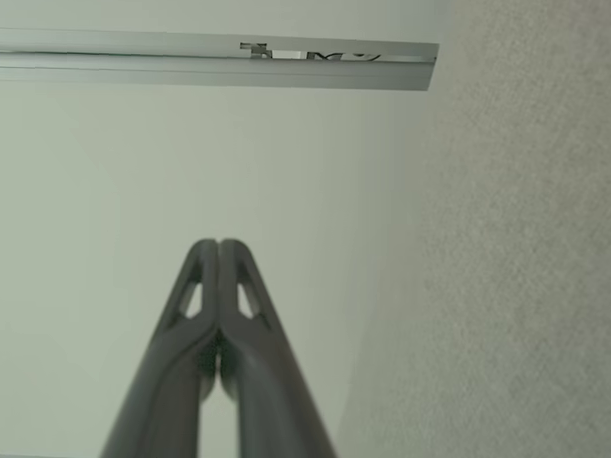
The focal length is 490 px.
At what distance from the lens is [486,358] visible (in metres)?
0.279

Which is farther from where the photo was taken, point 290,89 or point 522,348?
point 290,89

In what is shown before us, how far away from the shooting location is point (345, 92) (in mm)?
696

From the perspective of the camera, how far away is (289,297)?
35.64 inches

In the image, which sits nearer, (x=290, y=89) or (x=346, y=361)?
(x=290, y=89)

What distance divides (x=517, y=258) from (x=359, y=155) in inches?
20.35

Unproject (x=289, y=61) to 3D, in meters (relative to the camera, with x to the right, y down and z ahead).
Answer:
(-0.023, -0.226, 0.661)

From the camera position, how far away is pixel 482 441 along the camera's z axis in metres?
0.279

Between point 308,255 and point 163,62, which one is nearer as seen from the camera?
point 163,62

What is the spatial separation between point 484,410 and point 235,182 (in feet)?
1.794

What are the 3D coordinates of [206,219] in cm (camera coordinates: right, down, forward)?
(-16.3, -1.7, 78.8)

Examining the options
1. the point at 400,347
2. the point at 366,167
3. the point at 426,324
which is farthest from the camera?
the point at 366,167

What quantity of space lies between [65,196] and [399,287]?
1.835ft

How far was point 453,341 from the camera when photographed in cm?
31.7

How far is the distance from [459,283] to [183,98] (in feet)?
1.605

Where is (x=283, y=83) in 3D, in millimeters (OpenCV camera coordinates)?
(-32, -201, 676)

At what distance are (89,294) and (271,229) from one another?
14.27 inches

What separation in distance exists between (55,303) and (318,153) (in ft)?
1.841

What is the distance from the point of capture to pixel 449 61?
359mm

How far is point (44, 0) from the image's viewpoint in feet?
1.867

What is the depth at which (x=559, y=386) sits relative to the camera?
0.223 metres

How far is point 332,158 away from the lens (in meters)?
0.752

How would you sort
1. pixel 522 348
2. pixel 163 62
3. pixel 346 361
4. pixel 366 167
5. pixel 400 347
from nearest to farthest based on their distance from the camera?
pixel 522 348 < pixel 400 347 < pixel 163 62 < pixel 366 167 < pixel 346 361
